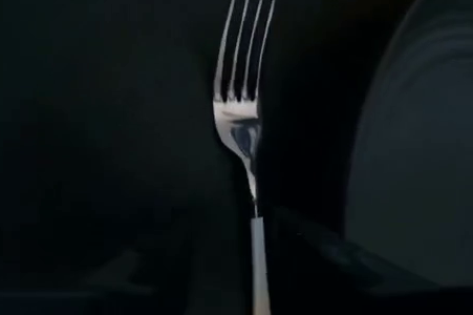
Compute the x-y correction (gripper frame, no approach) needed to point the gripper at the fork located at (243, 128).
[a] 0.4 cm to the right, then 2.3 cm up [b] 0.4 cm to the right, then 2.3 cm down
[a] 0.4 cm to the right, then 2.3 cm up
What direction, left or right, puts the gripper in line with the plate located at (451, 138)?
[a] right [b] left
[a] right
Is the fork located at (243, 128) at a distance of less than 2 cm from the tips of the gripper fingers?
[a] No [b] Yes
[a] No
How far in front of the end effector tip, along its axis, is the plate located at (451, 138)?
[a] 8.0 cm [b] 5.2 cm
[a] 8.0 cm
